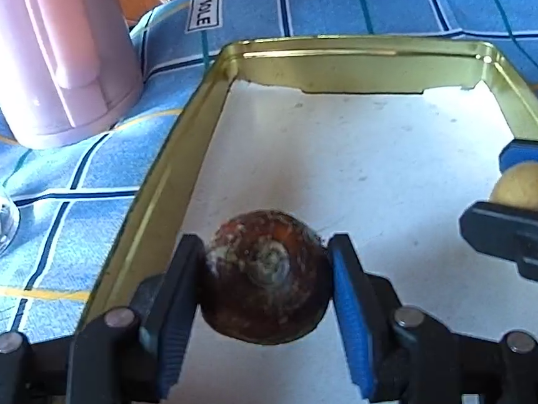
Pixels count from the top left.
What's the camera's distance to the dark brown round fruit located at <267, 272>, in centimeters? 10.2 centimeters.
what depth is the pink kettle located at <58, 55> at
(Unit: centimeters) 20.3 centimeters.
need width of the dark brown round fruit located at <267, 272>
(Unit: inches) 1.5 inches.
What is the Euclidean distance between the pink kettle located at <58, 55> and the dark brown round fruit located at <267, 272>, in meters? 0.185 meters.
